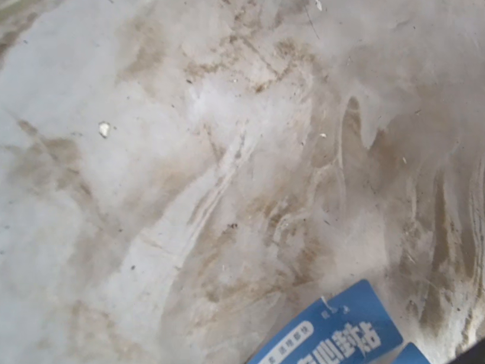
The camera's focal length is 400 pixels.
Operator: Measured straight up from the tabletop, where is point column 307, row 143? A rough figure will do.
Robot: 0 millimetres
